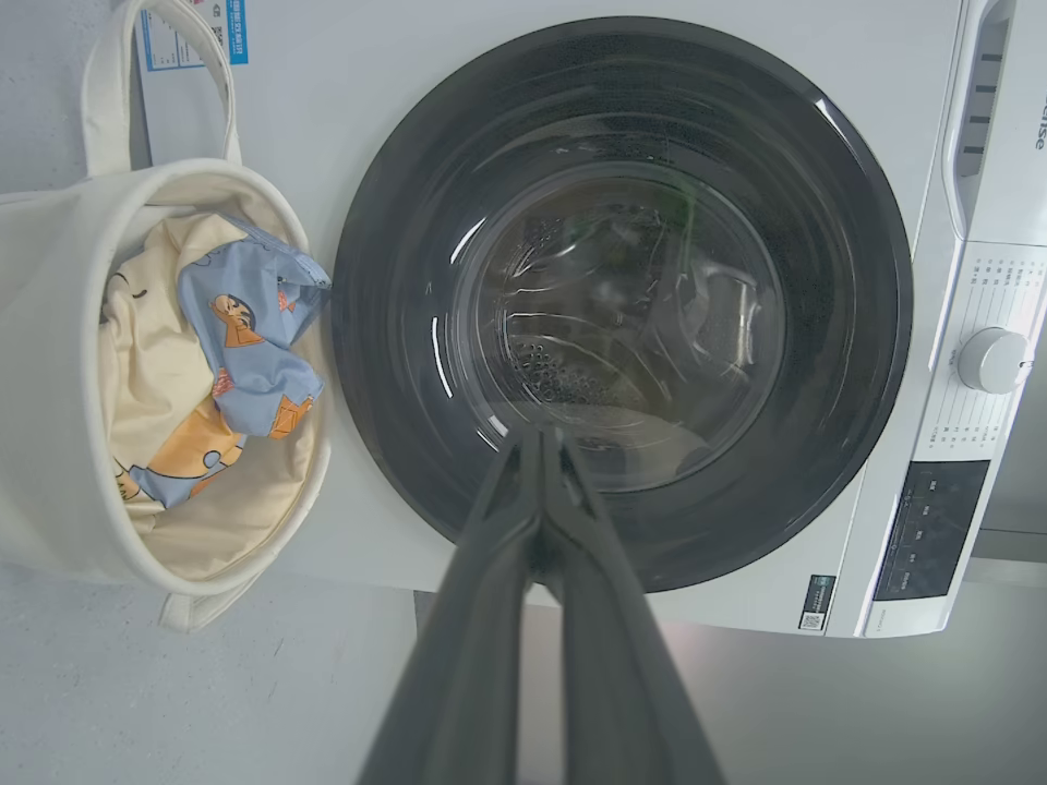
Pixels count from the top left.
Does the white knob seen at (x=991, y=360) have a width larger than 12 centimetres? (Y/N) N
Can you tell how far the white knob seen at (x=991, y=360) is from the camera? 44.8 centimetres
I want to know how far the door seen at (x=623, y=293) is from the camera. 51.3 centimetres
